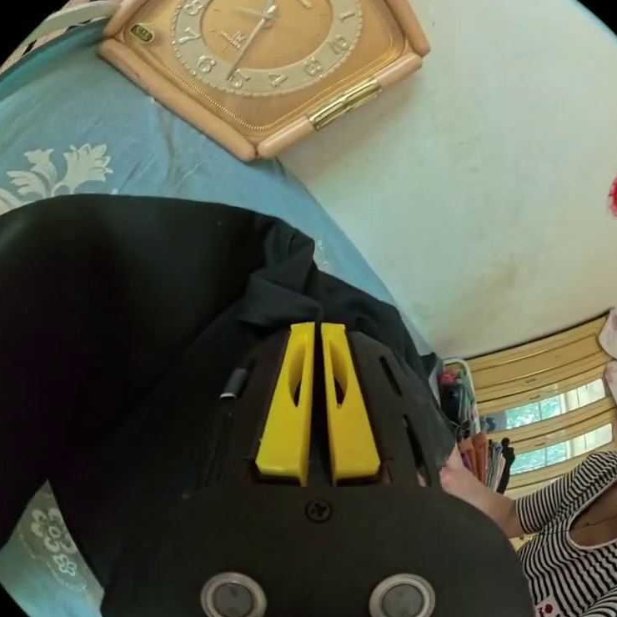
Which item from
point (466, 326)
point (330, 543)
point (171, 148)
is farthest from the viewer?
point (466, 326)

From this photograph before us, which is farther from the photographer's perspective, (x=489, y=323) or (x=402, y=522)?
(x=489, y=323)

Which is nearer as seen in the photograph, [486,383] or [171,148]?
[171,148]

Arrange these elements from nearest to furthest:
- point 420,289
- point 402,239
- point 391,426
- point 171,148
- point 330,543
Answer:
point 330,543 < point 391,426 < point 171,148 < point 402,239 < point 420,289

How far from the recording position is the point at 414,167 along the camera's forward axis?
0.45 m

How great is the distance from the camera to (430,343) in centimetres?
138.2

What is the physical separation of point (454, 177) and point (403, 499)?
64.0 centimetres

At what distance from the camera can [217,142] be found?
29.7 centimetres

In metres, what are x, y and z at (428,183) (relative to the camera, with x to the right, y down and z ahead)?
(0.281, -0.309, 0.477)

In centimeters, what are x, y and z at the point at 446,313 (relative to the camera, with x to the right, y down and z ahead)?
(68.8, 1.4, 104.4)

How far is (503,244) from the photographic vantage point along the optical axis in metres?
0.61

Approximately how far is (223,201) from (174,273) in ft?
0.50

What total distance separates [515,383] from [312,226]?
1.96 m

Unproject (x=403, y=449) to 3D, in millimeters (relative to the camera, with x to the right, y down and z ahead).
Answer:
(29, 43, 59)

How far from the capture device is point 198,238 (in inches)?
7.82

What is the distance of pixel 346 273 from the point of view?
53.5 cm

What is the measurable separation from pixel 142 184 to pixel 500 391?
7.183ft

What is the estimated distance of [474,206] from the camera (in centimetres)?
51.1

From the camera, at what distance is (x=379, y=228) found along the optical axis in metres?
0.62

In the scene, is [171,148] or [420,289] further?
[420,289]

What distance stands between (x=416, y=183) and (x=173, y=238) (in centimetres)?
53.4

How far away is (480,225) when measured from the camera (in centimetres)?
56.5

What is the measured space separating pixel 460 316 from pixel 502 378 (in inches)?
37.78
